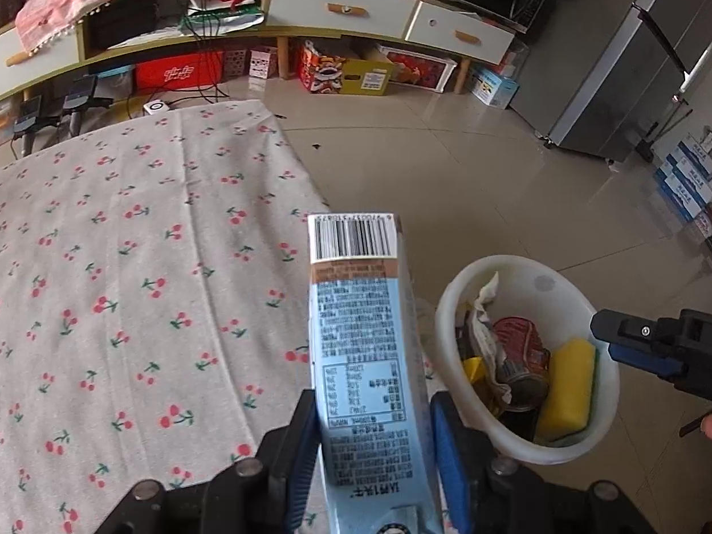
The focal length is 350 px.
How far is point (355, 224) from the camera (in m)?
0.120
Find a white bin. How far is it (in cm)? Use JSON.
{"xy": [533, 290], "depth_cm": 32.6}
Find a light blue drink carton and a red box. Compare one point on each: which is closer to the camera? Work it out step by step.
Light blue drink carton: at (381, 486), depth ~ 9.7 cm
Red box: at (194, 69), depth ~ 76.6 cm
Comparison: 9.7 < 76.6
Answer: light blue drink carton
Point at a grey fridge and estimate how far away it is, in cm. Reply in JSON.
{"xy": [599, 74], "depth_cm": 90.4}
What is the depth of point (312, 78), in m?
0.894
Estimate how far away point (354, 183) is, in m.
0.757
